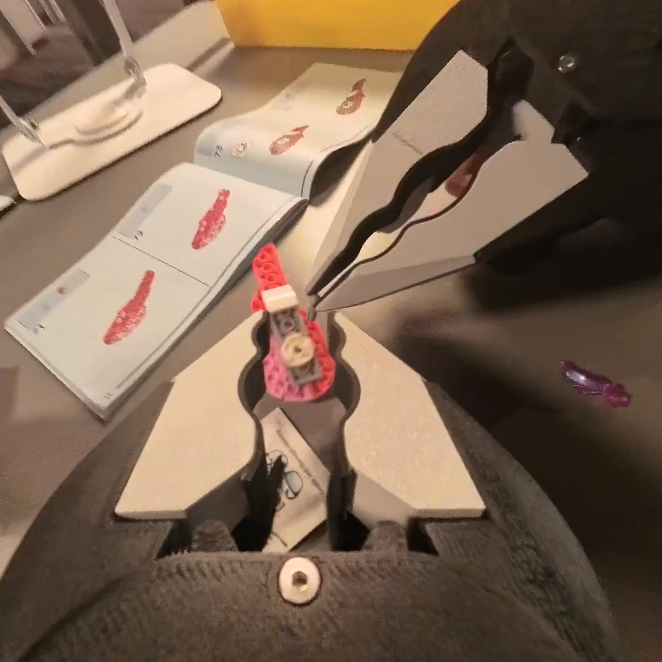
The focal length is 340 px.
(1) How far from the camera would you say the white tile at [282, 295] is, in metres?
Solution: ~0.138 m
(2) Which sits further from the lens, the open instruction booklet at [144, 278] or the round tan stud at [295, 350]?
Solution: the open instruction booklet
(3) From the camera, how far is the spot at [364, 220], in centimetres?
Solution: ~13.8 cm
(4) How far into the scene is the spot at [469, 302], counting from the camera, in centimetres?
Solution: ~19.4 cm
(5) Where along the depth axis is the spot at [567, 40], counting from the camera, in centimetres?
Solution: ~11.9 cm
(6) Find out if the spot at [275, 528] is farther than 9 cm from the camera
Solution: yes
